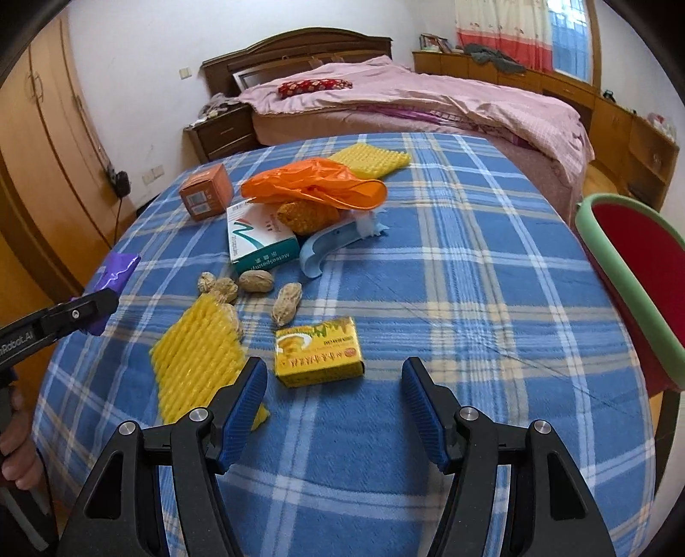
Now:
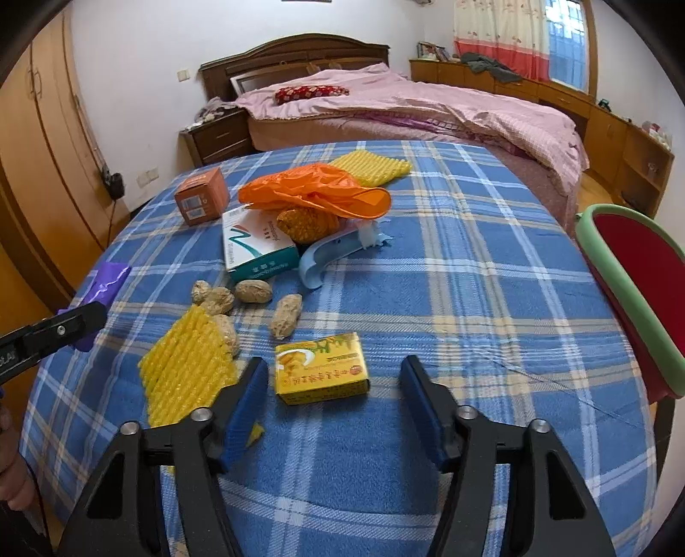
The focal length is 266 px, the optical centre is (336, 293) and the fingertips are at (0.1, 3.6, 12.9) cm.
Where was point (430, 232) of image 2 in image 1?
[427, 222]
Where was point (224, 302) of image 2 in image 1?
[228, 292]
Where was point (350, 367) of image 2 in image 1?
[344, 349]
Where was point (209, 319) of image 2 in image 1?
[218, 308]
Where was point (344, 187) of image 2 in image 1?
[342, 180]
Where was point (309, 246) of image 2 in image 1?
[309, 237]
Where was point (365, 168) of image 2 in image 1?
[364, 160]
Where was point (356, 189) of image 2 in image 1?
[353, 181]
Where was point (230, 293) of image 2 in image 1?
[234, 283]
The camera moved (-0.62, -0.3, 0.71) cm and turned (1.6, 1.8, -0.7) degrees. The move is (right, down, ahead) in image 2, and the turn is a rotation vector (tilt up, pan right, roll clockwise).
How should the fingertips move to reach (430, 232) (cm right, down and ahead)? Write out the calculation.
Match in image 1: (427, 222)
Lens distortion: small
With the camera's turn undone = (427, 222) rotated by (-1.6, -1.8, 0.7) degrees = (418, 232)
Parallax in x = 418 − 430 = -12 px
Pixels from centre = 418 − 336 = 82 px
Depth = (focal length × move right − pixels from centre × move ahead) ÷ parallax = (266 × (-0.62) − 82 × 0.71) ÷ (-12) = (-164.92 − 58.22) ÷ (-12) = -223.14 ÷ (-12) = 18.6 cm
Right of the camera ≈ 7.0 cm
Down from the camera ≈ -4.5 cm
From the fingertips = (right, down, depth) − fingertips = (7.0, -4.5, 18.6) − (0.1, 3.6, 12.9) = (6.9, -8.1, 5.7) cm
Between the fingers? no
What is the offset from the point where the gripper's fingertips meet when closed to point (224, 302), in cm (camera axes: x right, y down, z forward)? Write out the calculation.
Match in image 1: (228, 292)
Lens distortion: small
With the camera's turn undone = (228, 292) rotated by (-1.6, -1.8, 0.7) degrees = (218, 298)
Parallax in x = 218 − 224 = -6 px, too small to triangulate
Depth by eye ≈ 15.9 cm
Right of the camera ≈ -7.2 cm
Down from the camera ≈ 0.6 cm
From the fingertips = (right, down, depth) − fingertips = (-7.2, 0.6, 15.9) − (0.1, 3.6, 12.9) = (-7.3, -3.0, 3.0) cm
Between the fingers? no
